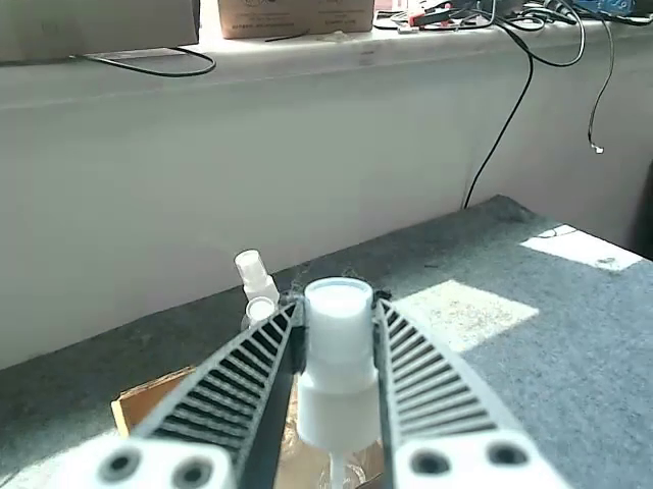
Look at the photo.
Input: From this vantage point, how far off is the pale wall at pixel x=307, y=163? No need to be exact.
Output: Approx. 53 centimeters
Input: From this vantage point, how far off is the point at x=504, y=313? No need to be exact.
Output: Approx. 50 centimeters
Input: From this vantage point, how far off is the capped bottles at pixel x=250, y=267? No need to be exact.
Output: Approx. 33 centimeters
